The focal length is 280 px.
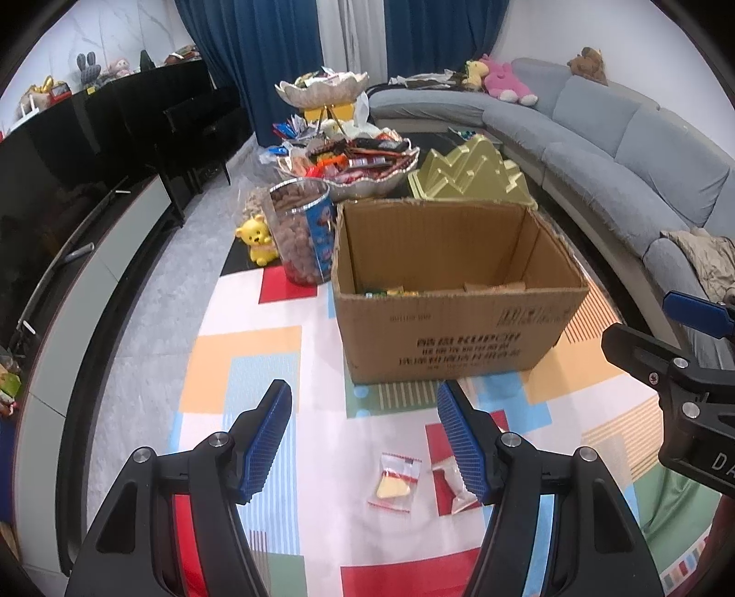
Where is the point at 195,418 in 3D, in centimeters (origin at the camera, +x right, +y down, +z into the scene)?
(-22.2, 13.9, 30.4)

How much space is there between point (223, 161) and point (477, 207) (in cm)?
194.5

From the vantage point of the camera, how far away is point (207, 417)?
1.001 ft

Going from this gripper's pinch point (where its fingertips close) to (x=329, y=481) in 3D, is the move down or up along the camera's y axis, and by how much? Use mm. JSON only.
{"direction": "down", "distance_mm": 141}

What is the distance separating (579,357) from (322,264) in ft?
1.299

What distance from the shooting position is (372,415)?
0.299 metres

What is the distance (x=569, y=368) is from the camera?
0.303 metres

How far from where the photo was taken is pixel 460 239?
1.071ft

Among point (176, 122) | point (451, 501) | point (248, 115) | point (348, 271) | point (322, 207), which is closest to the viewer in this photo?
point (451, 501)

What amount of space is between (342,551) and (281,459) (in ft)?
0.401

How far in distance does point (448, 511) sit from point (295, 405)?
0.209 metres

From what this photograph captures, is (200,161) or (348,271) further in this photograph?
(200,161)

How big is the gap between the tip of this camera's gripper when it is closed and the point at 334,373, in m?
0.212

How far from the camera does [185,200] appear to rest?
1598 mm

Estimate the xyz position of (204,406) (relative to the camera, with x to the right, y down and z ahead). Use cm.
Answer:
(-21.0, 12.4, 31.4)

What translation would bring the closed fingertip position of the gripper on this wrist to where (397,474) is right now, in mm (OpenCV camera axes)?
(33, 128, 119)

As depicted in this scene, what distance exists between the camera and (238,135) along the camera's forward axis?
1856 millimetres

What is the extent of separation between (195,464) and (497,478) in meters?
0.083

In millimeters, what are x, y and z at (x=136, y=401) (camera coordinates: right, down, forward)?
(-826, 323, 737)

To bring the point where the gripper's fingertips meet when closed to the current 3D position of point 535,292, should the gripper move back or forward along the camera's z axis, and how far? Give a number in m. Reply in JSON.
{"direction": "forward", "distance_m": 0.065}

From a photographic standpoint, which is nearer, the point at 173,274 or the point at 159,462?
the point at 159,462

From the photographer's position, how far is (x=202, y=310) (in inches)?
38.27

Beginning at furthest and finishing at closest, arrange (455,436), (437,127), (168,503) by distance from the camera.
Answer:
(437,127), (455,436), (168,503)

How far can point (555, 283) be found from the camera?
0.255m

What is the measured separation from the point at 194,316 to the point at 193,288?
174 millimetres

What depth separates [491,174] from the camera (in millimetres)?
348
